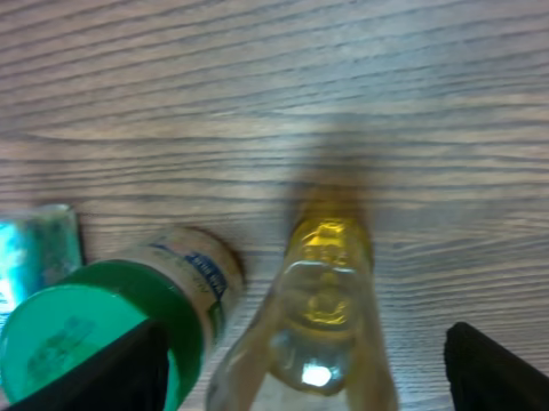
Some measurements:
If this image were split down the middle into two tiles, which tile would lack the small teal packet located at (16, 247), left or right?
right
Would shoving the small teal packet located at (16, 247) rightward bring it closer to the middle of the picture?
yes
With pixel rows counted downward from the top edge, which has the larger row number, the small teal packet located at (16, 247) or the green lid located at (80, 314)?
the green lid
